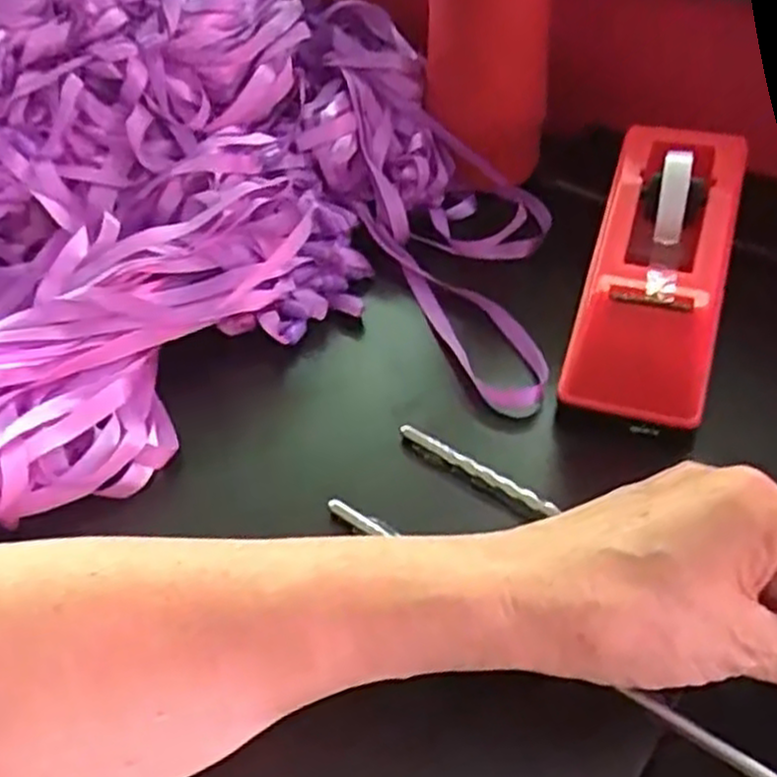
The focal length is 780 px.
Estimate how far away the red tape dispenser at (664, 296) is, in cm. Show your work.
Edges: (679, 130), (627, 419)
Real size: about 13.6 cm
Apparent size = sqrt((679 - 627)^2 + (419 - 130)^2) = 294 px
Distance = focal length * real size / apparent size = 780 * 13.6 / 294 = 36.1 cm
